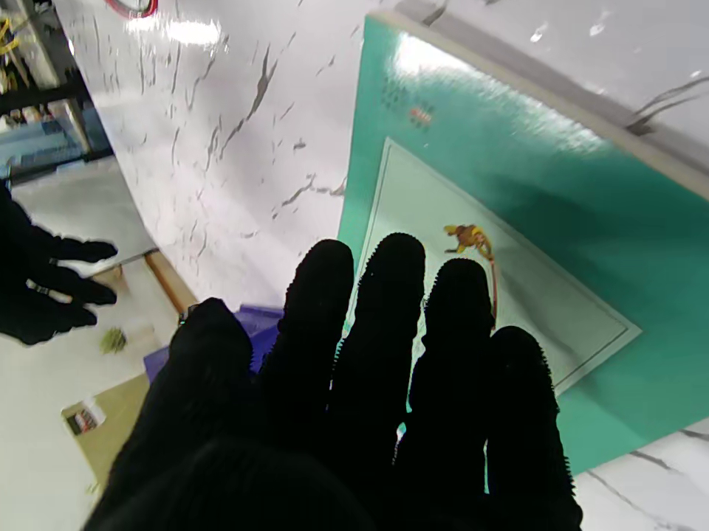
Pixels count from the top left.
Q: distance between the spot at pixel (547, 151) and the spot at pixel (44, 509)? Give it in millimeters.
915 mm
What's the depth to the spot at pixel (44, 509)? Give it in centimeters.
65.4 cm
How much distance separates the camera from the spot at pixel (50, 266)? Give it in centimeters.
30.2 cm
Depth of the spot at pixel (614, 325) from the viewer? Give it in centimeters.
12.0 cm
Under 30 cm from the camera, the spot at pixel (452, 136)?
yes
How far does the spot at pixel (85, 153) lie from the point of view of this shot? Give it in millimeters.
1645 mm
